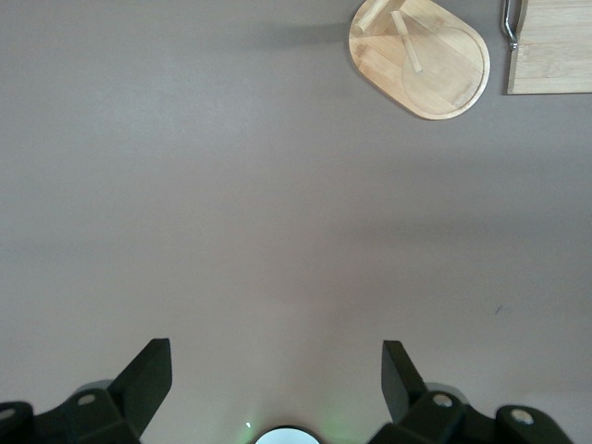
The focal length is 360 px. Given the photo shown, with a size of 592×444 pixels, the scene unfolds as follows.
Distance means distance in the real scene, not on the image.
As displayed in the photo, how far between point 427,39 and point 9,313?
854mm

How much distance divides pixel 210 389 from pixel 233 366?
72 millimetres

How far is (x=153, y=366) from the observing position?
0.133 metres

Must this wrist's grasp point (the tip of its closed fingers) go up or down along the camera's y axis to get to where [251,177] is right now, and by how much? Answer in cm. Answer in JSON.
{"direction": "up", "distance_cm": 14.1}

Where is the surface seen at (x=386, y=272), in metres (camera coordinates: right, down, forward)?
(0.150, 0.080, 0.616)

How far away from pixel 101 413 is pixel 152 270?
0.569 meters

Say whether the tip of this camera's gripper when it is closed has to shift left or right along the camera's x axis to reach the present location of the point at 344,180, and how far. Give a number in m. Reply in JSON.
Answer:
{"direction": "right", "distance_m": 0.084}

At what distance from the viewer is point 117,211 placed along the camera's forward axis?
1.979 feet

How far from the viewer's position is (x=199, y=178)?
0.585 m

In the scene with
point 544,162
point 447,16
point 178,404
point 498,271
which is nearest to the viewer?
point 447,16

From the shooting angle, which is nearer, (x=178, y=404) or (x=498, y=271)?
(x=498, y=271)

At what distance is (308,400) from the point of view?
2.257ft

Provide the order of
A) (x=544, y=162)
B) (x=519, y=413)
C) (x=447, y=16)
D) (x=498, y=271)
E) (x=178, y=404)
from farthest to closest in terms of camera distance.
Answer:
(x=178, y=404)
(x=498, y=271)
(x=544, y=162)
(x=447, y=16)
(x=519, y=413)

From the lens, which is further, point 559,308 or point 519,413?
point 559,308

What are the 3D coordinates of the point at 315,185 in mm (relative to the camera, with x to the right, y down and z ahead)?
(27, -66, 582)

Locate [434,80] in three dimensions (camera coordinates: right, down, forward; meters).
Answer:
(0.200, -0.216, 0.528)

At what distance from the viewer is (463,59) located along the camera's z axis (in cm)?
51.9

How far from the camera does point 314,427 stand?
2.310 feet

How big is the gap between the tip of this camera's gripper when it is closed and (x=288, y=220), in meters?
0.440

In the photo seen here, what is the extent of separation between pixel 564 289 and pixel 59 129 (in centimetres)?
88.6

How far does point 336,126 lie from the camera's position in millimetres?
558

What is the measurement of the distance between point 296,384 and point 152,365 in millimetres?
604

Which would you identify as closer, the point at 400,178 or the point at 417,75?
the point at 417,75

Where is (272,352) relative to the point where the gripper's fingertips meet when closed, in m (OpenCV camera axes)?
(-0.039, 0.173, 0.500)

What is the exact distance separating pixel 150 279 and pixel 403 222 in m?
0.450

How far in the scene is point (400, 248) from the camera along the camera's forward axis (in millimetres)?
604

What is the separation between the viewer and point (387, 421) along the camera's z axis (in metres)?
0.695
